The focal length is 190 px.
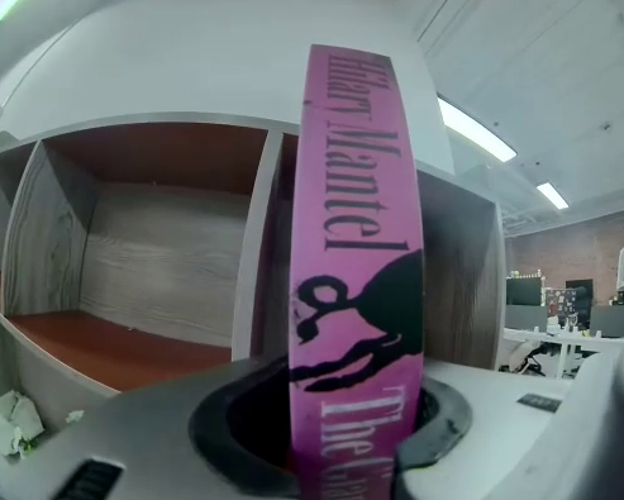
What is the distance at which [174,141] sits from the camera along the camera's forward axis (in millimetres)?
145

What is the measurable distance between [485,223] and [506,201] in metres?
3.913

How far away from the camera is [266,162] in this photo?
0.126m

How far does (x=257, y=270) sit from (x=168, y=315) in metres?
0.197

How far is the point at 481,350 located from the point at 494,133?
6.617ft

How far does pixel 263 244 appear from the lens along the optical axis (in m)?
0.138

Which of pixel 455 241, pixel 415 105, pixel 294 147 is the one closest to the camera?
pixel 294 147

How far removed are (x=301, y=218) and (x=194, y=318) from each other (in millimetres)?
245

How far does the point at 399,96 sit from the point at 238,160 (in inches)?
6.17

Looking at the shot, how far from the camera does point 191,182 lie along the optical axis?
227 millimetres

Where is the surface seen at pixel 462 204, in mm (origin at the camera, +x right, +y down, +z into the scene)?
(182, -57, 189)

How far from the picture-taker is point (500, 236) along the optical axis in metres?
0.161

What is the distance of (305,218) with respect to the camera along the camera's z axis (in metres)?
0.052

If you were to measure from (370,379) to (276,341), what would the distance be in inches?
8.43

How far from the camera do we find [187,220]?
9.29 inches

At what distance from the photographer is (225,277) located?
0.235 meters

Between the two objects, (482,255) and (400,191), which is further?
(482,255)

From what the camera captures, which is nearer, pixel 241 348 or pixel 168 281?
pixel 241 348

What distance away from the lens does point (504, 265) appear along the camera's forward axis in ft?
0.514

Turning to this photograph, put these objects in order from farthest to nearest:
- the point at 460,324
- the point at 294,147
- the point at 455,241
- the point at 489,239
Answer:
the point at 455,241, the point at 460,324, the point at 489,239, the point at 294,147

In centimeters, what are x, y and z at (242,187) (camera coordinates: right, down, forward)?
(-8.8, -7.7, 23.0)

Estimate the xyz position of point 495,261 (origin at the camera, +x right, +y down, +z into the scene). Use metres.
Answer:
(0.210, 0.013, 0.163)

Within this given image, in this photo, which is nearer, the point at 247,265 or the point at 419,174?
the point at 247,265
